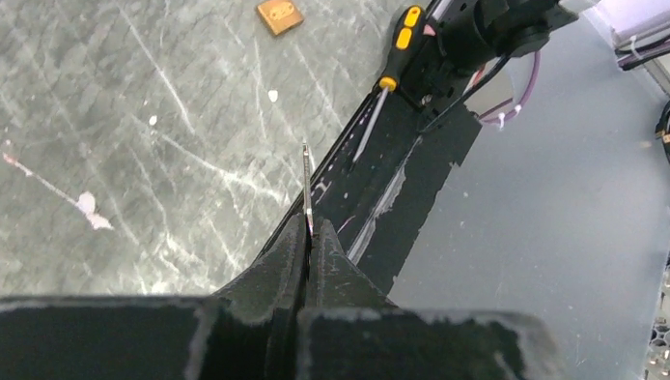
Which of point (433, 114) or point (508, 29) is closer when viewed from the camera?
point (508, 29)

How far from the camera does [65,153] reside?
0.984 ft

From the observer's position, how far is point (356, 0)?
44.0 cm

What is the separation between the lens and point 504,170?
0.493 meters

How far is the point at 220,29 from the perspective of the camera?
368 millimetres

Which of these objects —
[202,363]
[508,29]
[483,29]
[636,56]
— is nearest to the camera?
[202,363]

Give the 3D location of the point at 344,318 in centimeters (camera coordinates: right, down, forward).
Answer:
(0.1, 1.0, 3.4)

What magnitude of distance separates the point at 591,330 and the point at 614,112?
1.055ft

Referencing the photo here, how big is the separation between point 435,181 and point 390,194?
0.199 feet

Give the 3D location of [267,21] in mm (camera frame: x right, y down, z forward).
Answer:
(-62, -155, 378)

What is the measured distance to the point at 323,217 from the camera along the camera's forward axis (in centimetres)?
38.3

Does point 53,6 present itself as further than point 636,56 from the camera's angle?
No

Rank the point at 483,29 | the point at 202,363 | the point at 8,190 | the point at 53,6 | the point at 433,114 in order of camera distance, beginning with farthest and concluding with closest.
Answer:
the point at 433,114
the point at 483,29
the point at 53,6
the point at 8,190
the point at 202,363

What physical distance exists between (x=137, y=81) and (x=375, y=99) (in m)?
0.223

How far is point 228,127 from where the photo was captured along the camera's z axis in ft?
1.172

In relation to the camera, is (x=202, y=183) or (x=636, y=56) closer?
(x=202, y=183)

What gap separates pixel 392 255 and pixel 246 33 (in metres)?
0.249

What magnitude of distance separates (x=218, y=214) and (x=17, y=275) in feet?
0.460

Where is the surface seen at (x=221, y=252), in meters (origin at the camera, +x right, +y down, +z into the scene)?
(-0.092, 0.051, 0.339)

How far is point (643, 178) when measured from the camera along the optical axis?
0.624 meters

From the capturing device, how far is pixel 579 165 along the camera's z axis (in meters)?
0.560

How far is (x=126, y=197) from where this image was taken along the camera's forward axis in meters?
0.314

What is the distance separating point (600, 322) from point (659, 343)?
116mm
